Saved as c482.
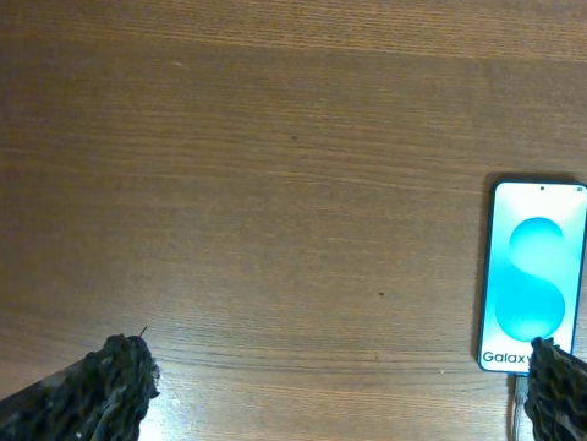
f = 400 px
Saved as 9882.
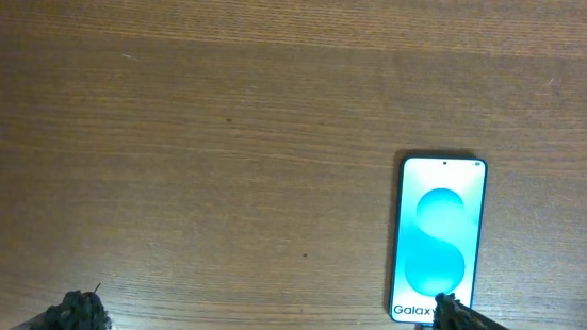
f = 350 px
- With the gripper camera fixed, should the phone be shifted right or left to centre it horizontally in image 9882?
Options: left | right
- left
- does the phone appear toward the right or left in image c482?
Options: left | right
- right
